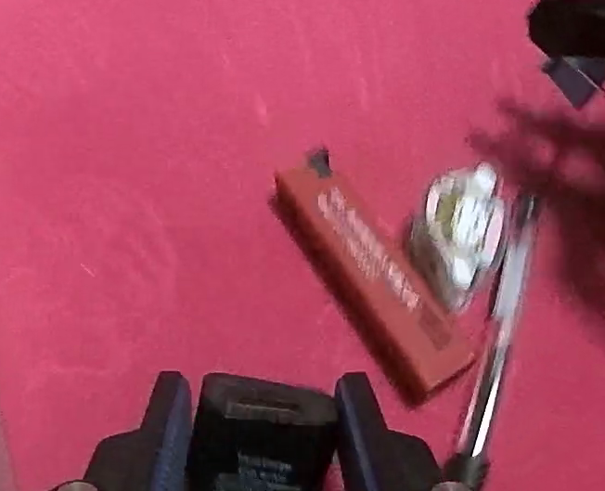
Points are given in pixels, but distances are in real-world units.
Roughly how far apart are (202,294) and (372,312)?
0.049 metres

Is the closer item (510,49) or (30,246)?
(30,246)

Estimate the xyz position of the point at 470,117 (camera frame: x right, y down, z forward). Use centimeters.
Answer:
(6.0, -4.5, 19.4)

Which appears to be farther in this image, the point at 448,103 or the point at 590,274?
the point at 448,103

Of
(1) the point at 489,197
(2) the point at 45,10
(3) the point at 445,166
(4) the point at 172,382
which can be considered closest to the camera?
(4) the point at 172,382

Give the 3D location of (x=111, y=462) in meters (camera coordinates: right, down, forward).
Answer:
(-0.031, 0.036, 0.087)

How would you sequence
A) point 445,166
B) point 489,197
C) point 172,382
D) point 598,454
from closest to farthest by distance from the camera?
point 172,382 < point 598,454 < point 489,197 < point 445,166

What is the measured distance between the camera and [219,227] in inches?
6.86

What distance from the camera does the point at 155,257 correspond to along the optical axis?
17.0 cm

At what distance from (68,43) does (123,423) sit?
168mm

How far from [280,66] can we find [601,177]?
0.124 metres

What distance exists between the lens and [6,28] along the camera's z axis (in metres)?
0.235

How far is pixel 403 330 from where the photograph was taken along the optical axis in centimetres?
14.4

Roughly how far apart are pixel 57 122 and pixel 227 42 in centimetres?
7.4

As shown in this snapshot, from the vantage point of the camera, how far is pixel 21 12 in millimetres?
241

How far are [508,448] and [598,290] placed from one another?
5.8 centimetres

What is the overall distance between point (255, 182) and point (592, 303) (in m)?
0.112

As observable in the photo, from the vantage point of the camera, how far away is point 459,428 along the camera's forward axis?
0.464 feet

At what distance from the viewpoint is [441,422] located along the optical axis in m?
0.143

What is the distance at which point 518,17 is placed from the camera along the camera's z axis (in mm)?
223

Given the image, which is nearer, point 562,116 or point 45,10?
point 562,116

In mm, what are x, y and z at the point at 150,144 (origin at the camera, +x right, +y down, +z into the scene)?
(-52, -35, 192)

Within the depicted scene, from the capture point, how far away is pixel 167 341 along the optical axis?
6.14 inches
